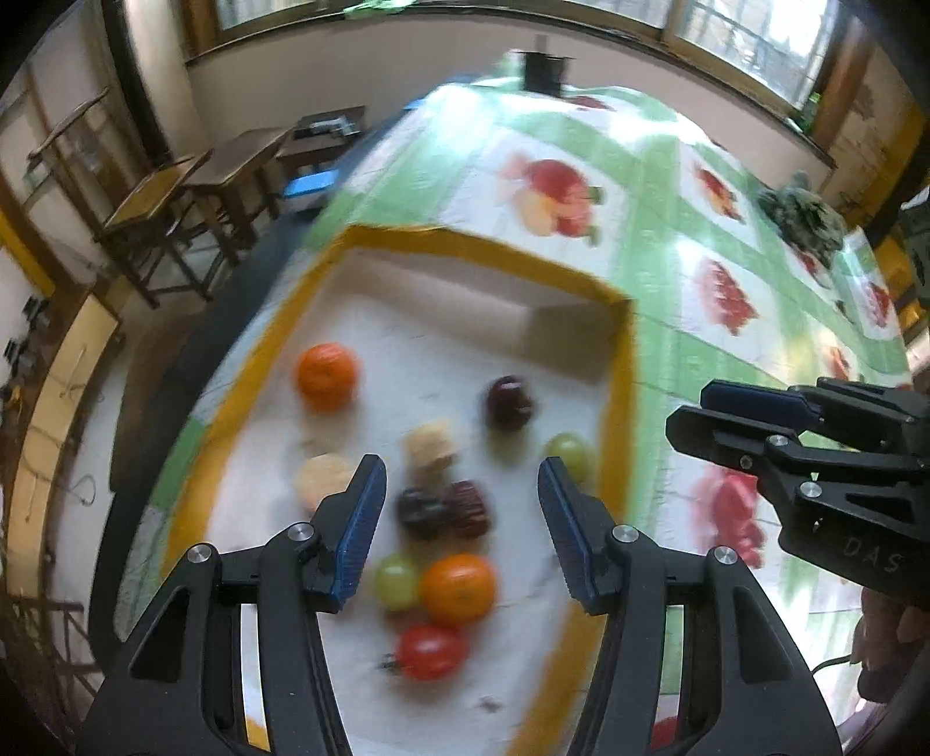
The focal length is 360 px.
Give your best guess for how wide the dark fruit at 508,405 is.
1. 5.1 cm
2. 2.5 cm
3. 1.2 cm

2

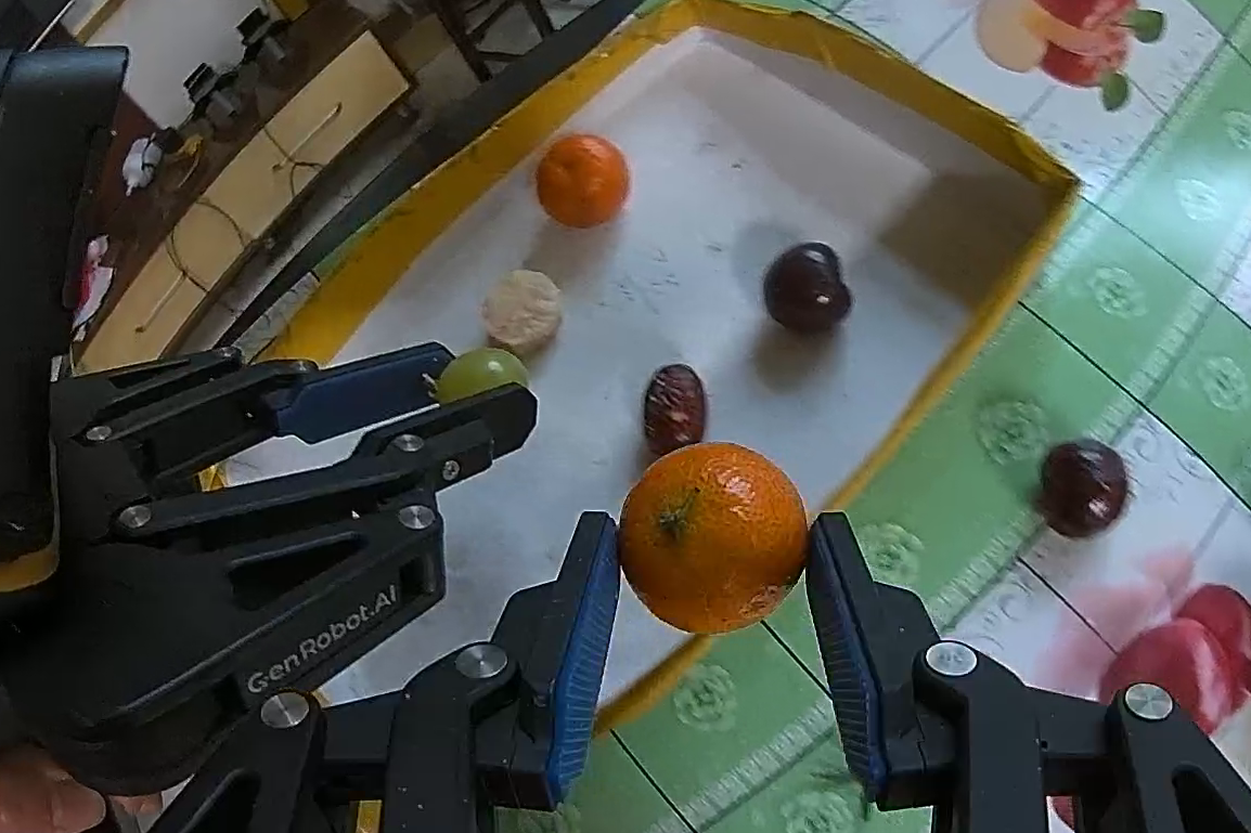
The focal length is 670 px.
Give your best guess for how wide the orange at 716,525 is.
1. 0.5 cm
2. 0.9 cm
3. 1.7 cm
4. 3.3 cm

4

